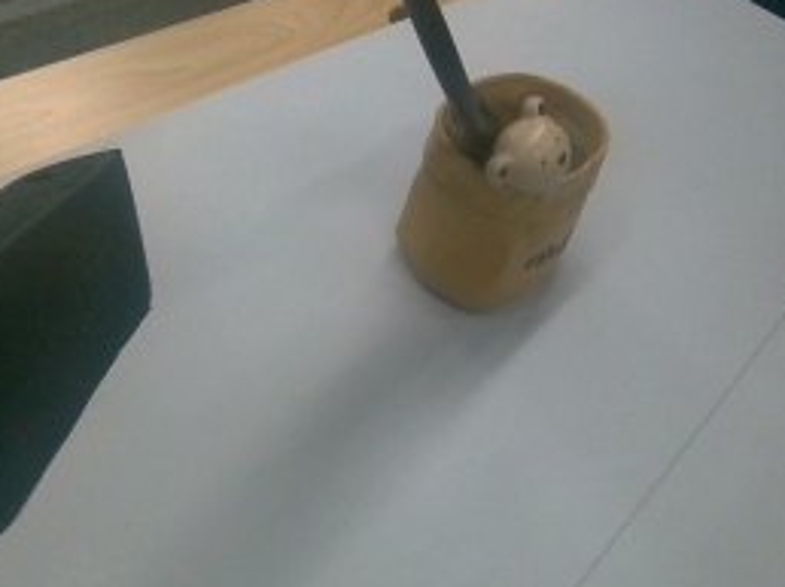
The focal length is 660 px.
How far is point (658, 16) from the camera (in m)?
0.515
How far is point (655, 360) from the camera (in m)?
0.300
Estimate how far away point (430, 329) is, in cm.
29.2
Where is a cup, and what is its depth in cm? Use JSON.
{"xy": [500, 208], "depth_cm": 25.5}
